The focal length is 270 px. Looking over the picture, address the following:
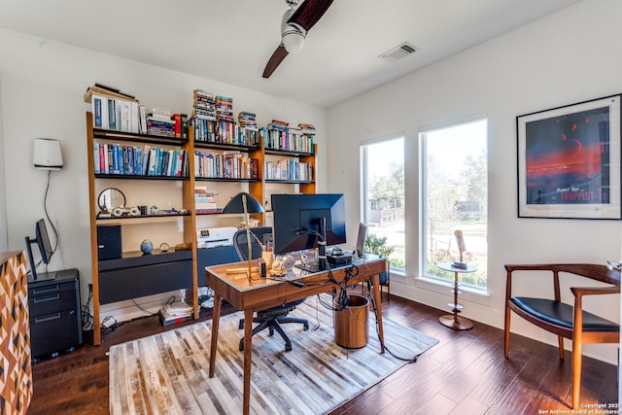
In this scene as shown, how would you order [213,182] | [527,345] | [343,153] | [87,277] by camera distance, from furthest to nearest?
[343,153]
[213,182]
[87,277]
[527,345]

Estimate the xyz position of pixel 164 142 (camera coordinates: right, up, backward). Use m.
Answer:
(-1.65, 0.73, -2.99)

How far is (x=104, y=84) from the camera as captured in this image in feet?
8.99

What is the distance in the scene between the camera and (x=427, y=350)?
222 cm

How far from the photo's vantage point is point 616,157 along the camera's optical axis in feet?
6.39

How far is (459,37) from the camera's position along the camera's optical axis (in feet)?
8.34

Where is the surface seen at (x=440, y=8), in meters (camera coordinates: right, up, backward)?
(1.04, 1.60, -2.13)

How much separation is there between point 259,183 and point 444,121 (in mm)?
2311

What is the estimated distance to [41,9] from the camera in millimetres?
2090

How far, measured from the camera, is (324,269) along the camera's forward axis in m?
1.90

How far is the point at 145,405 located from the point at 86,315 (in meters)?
1.56

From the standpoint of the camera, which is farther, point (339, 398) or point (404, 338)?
point (404, 338)

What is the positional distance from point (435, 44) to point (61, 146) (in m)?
3.79

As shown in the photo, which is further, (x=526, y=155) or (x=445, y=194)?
(x=445, y=194)

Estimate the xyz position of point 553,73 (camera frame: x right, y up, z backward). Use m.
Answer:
(2.04, 1.13, -2.24)

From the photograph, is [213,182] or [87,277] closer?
[87,277]

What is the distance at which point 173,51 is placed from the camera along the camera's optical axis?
2.71m

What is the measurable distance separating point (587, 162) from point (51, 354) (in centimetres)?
456

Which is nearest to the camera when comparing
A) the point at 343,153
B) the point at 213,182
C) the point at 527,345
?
the point at 527,345

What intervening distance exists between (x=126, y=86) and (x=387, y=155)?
3204mm

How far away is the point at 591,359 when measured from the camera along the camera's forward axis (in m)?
2.05

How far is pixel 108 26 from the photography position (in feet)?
7.56

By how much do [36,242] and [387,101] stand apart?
159 inches
